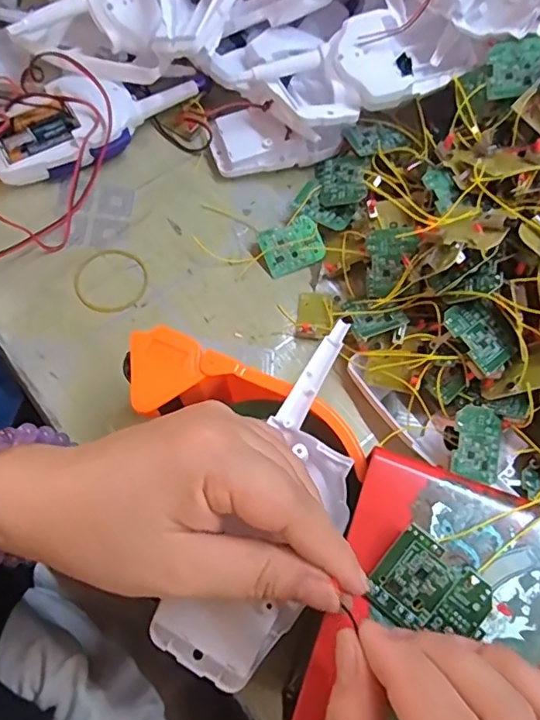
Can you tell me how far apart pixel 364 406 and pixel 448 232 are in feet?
0.390

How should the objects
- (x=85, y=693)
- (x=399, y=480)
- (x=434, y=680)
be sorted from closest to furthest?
1. (x=434, y=680)
2. (x=399, y=480)
3. (x=85, y=693)

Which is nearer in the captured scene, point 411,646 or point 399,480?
point 411,646

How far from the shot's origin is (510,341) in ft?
1.003

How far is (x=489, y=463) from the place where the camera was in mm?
304

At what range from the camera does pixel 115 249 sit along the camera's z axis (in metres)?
0.380

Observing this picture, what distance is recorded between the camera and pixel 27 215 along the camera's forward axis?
39.7 cm

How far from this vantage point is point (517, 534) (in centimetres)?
22.2

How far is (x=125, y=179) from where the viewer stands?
40.4 centimetres

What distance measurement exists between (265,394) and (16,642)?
0.211 metres

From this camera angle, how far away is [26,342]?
0.353 meters

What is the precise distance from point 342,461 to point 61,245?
0.261 meters

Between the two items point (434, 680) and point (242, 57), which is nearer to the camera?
point (434, 680)

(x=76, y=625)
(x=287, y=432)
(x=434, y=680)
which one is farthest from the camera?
(x=76, y=625)

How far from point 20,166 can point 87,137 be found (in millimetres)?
50

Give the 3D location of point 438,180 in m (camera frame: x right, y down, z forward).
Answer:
(0.106, -0.113, 0.335)

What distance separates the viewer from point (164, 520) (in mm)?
178

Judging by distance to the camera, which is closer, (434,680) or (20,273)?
(434,680)

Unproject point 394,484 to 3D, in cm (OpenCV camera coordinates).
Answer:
(5.4, 5.4, 23.1)

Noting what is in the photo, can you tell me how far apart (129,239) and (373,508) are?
261 mm

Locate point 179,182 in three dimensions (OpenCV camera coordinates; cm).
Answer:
(-6.8, -13.3, 40.6)

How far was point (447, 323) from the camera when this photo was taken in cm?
29.9

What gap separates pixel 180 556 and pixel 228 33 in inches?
15.06
